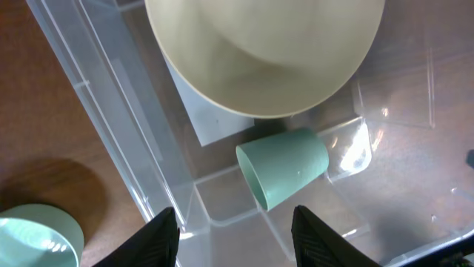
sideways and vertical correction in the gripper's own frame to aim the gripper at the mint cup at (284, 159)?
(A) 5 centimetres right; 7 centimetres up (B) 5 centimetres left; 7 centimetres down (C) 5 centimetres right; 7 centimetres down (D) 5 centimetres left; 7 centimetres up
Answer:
C
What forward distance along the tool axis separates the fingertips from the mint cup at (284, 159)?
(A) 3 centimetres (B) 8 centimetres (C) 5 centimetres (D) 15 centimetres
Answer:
D
